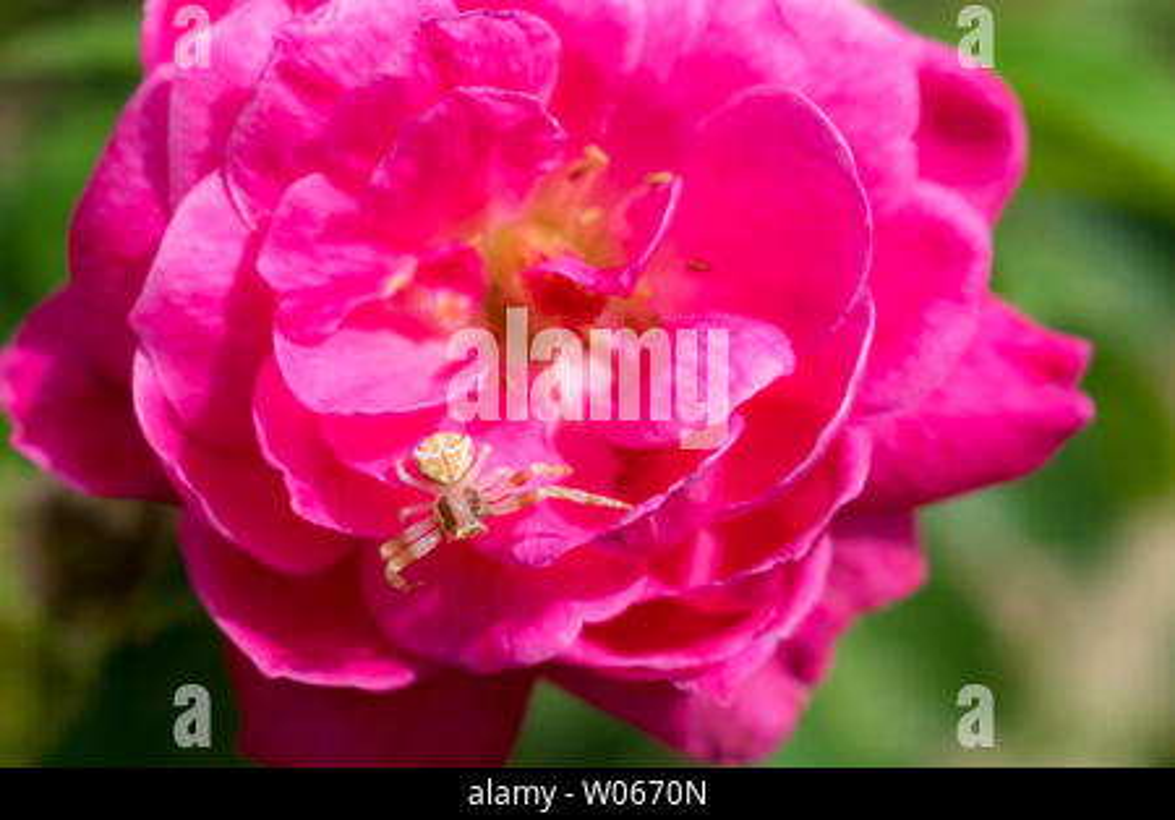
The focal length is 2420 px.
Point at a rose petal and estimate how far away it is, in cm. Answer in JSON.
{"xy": [382, 719], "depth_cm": 14.4}
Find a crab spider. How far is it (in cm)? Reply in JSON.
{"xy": [466, 500], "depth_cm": 13.5}
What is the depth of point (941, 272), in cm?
14.1
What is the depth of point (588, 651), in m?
0.138
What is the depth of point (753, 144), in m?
0.139
